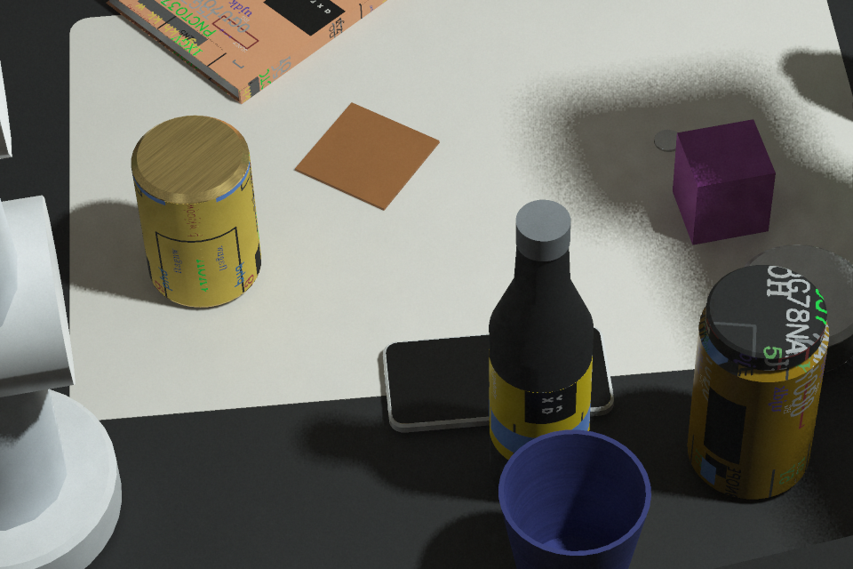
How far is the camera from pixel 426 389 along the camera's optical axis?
1.585m

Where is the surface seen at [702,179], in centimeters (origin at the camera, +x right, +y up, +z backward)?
(17.7, 6.8, -162.5)

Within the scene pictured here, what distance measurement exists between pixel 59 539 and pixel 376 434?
8.31 inches

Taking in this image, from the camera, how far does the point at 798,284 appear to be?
57.44 inches

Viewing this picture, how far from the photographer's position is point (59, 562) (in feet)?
4.885

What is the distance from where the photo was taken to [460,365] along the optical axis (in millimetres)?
1596

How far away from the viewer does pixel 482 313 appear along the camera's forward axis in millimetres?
1633

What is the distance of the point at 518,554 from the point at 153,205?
1.069 ft

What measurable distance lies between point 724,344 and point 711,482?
0.425ft

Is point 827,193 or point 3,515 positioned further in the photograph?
point 827,193

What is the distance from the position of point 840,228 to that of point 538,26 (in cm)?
27.4

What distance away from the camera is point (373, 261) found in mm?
1663

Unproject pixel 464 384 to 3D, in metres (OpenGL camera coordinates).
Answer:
(0.024, -0.063, -1.587)

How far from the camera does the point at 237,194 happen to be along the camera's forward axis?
1.574 m

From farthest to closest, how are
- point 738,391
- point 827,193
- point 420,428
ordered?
point 827,193 > point 420,428 > point 738,391

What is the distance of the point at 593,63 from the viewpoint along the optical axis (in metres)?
1.773

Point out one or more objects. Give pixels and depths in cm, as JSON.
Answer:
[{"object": "bottle", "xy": [538, 340], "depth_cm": 142.1}, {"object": "jar", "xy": [757, 381], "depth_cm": 144.1}]

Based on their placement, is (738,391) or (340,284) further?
(340,284)
